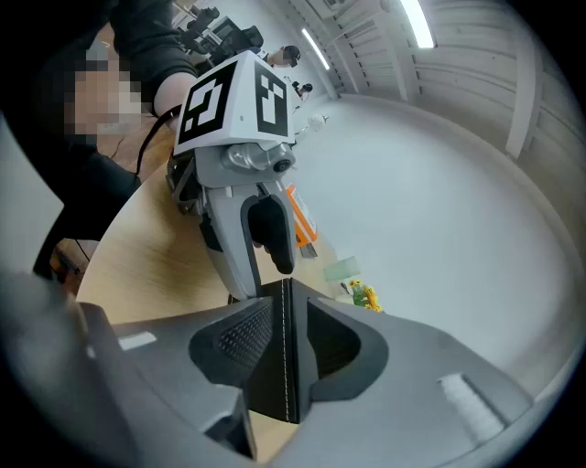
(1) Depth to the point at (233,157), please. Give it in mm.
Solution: About 110 mm from the camera.
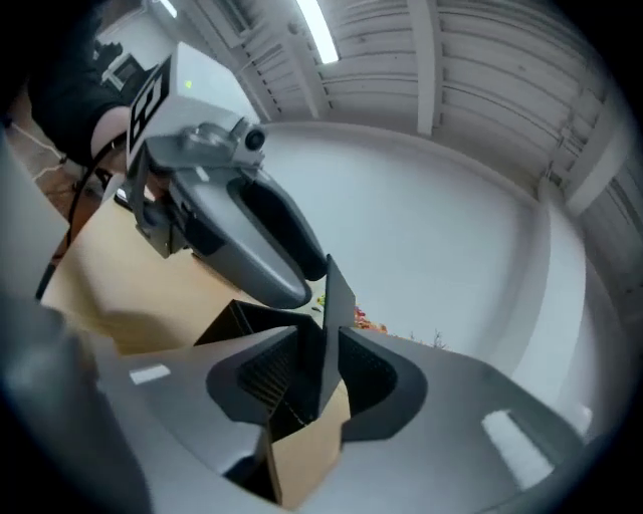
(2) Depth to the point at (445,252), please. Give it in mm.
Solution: About 884 mm from the camera.
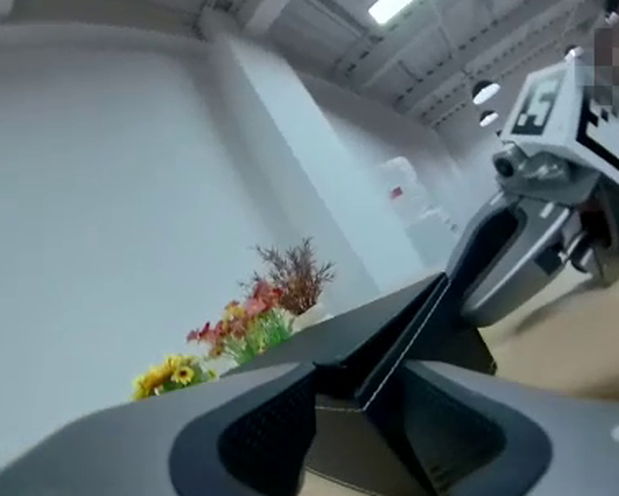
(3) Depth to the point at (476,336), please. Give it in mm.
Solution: About 146 mm from the camera.
